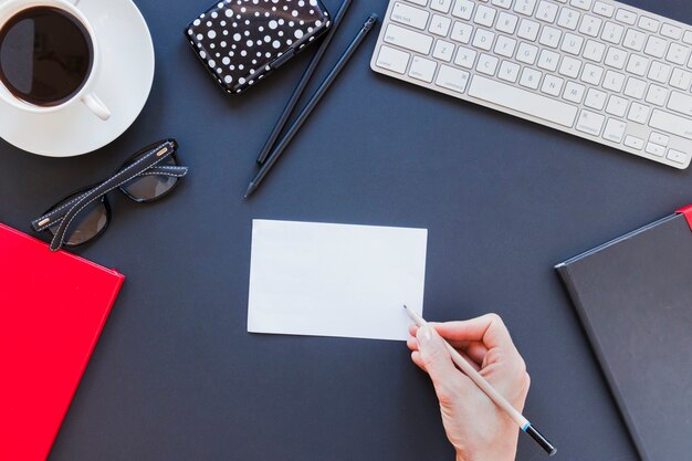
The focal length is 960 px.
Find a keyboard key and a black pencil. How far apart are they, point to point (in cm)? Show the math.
Keyboard key: at (523, 101), depth ≈ 79.1 cm
Black pencil: at (312, 104), depth ≈ 78.9 cm
Difference across the image ≈ 17.3 cm
Depth difference = 79.1 − 78.9 = 0.2 cm
Total distance = √(difference across the image² + depth difference²) = √(17.3² + 0.2²) = 17.3 cm
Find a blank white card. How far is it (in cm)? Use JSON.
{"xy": [334, 280], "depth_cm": 79.5}
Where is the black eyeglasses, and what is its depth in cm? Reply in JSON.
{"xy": [94, 198], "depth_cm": 77.1}
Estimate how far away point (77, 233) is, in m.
0.784
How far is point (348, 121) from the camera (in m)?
0.798
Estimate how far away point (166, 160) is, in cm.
78.1
